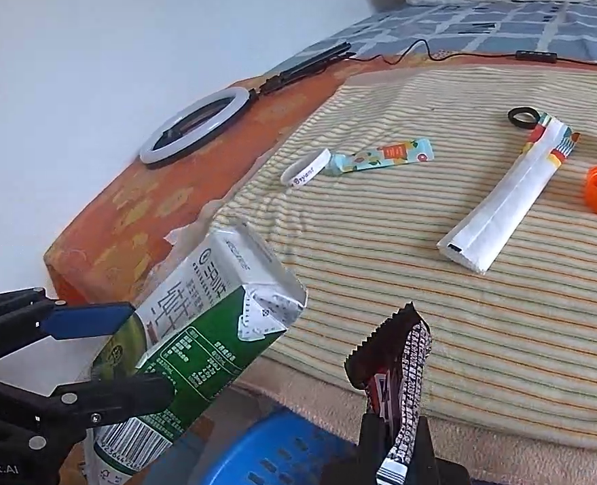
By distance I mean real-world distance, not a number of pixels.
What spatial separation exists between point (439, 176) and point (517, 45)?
0.555 m

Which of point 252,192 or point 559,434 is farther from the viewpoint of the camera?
point 252,192

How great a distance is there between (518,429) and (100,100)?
94.6 cm

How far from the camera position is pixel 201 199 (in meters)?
0.547

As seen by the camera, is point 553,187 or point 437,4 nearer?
point 553,187

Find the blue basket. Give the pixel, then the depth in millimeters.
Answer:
[275, 476], 330 millimeters

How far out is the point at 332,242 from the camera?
342 mm

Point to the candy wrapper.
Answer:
(397, 374)

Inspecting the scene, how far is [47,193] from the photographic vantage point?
0.767 meters

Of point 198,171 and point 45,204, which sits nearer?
point 198,171

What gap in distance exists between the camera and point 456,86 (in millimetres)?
493

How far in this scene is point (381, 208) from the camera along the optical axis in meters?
0.354

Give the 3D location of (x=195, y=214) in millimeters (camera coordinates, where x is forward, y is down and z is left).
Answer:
(518, -37, 131)

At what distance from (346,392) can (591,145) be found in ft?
1.044

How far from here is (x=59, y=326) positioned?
211 mm

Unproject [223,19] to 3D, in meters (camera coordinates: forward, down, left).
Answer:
(0.992, -0.594, 0.223)

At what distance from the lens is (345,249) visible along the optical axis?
33.1cm

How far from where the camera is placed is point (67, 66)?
2.419 feet

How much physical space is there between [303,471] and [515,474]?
9.26 inches
